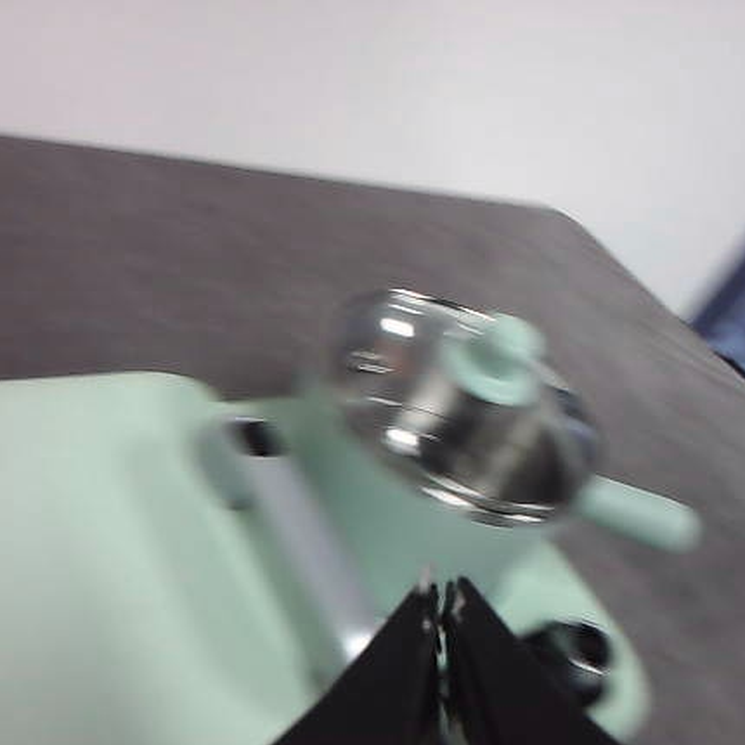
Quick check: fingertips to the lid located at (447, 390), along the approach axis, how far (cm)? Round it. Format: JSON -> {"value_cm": 26}
